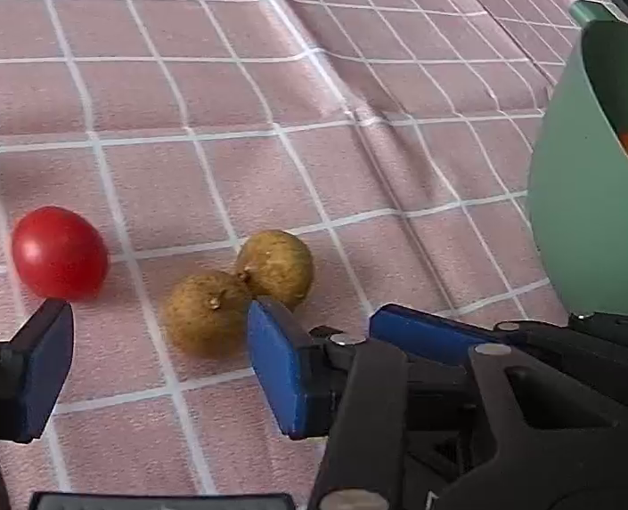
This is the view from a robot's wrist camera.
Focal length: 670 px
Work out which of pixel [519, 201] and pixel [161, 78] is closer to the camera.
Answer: pixel [161, 78]
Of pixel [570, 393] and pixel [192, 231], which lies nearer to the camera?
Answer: pixel [570, 393]
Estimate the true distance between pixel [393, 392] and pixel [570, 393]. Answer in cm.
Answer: 2.7 cm
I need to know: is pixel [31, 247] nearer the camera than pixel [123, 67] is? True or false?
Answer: true
